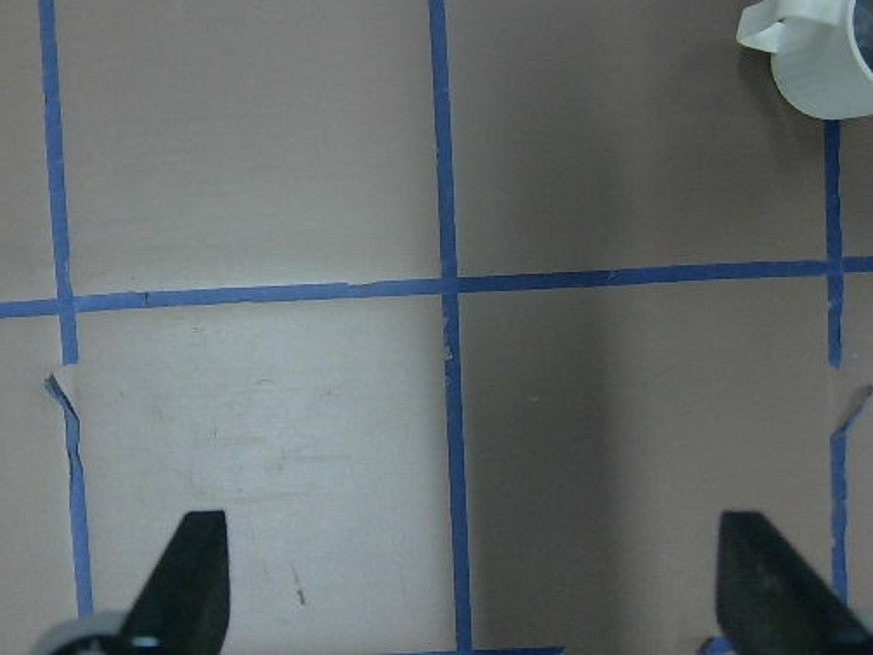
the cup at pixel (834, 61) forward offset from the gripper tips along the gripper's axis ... 27.7 cm
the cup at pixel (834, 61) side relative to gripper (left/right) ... right
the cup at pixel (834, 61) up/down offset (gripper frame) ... up: 12.2 cm
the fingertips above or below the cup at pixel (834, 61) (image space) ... below
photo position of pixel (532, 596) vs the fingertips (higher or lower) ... lower
